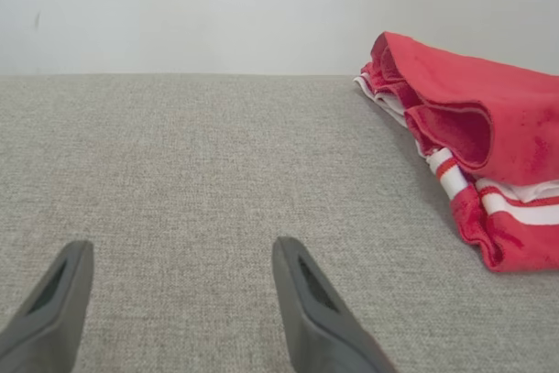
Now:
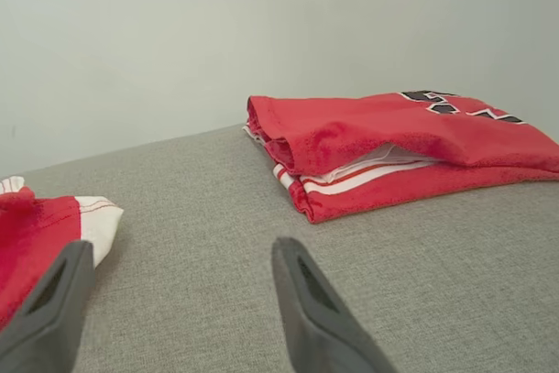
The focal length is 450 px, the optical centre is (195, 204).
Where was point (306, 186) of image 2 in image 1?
[488, 200]
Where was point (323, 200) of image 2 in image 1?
[519, 233]
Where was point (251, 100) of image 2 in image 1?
[385, 37]
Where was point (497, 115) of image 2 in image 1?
out of view
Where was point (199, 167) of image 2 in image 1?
[285, 121]
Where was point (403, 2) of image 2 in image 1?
out of view
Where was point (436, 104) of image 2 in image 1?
out of view
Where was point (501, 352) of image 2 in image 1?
out of view
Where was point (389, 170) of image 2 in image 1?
out of view
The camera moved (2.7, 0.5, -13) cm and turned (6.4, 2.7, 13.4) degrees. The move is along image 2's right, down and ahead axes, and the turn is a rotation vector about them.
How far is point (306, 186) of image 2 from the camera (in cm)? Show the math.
Same point in image 1: (488, 200)
Lens distortion: small
Corrected for the turn = (488, 200) rotated by (-6.4, -2.7, -13.4) degrees = (455, 186)
Parallax in x = 455 - 306 = 149 px
Pixels from centre = 455 - 195 = 260 px
Depth = (focal length * move right - pixels from centre * move ahead) / parallax = (450 * 2.7 - 260 * (-13)) / 149 = (1215 - (-3380)) / 149 = 4595 / 149 = 30.8 cm
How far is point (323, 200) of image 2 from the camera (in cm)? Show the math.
Same point in image 1: (519, 233)
Lens distortion: too large to triangulate
Estimated depth: about 29.3 cm
